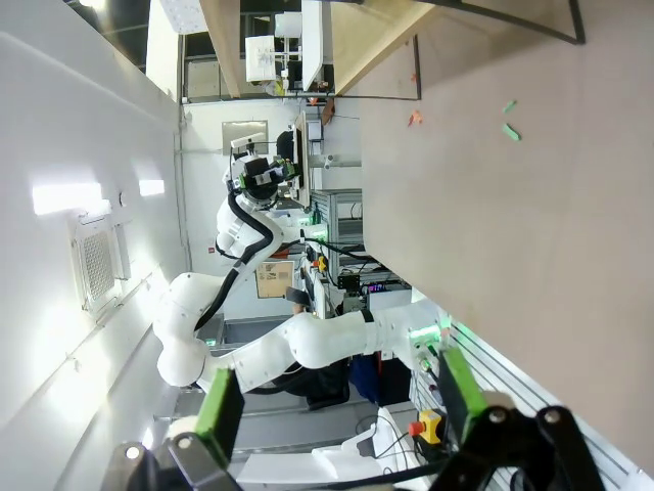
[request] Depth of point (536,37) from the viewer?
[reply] 311 millimetres
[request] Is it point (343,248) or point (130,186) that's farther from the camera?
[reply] Point (130,186)
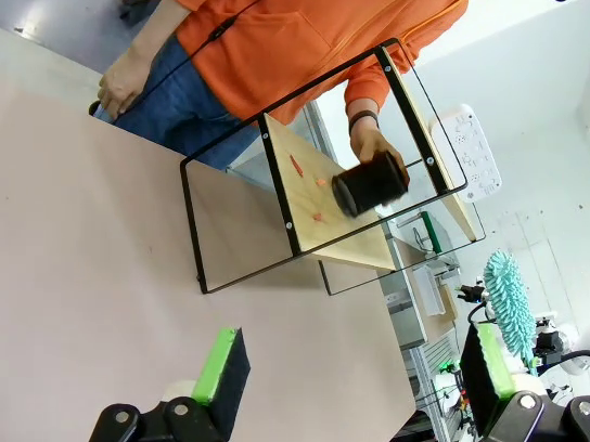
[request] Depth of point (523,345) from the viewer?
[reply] 807 millimetres
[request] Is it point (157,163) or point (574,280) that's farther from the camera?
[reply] Point (574,280)
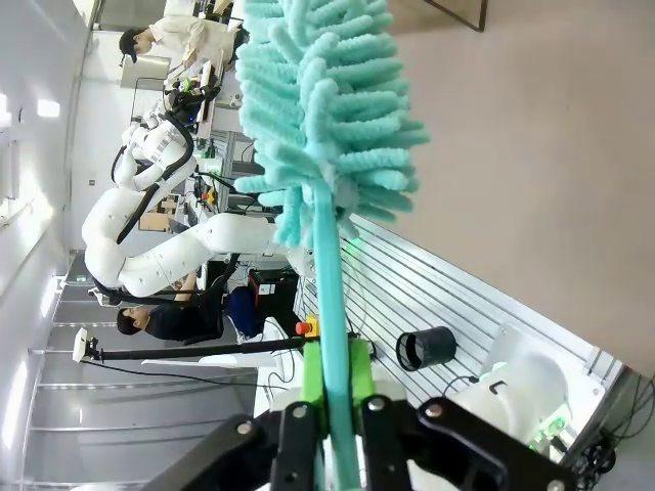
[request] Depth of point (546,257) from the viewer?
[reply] 411 millimetres
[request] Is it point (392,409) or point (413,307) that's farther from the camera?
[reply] Point (413,307)
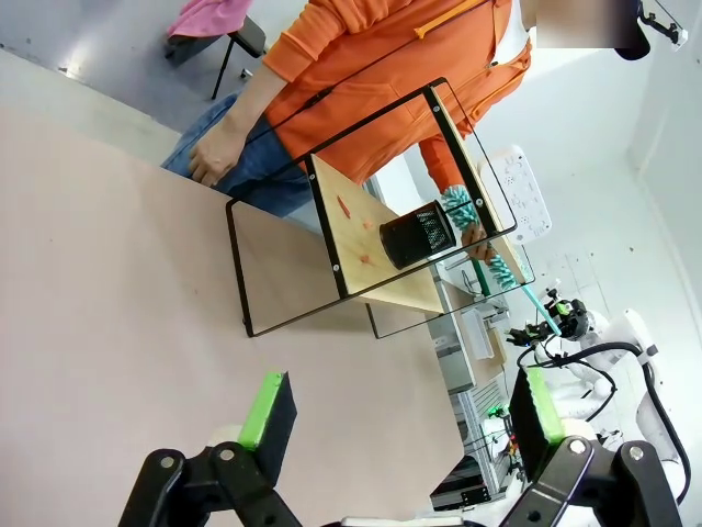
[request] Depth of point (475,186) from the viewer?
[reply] 389 millimetres
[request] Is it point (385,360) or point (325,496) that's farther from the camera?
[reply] Point (385,360)
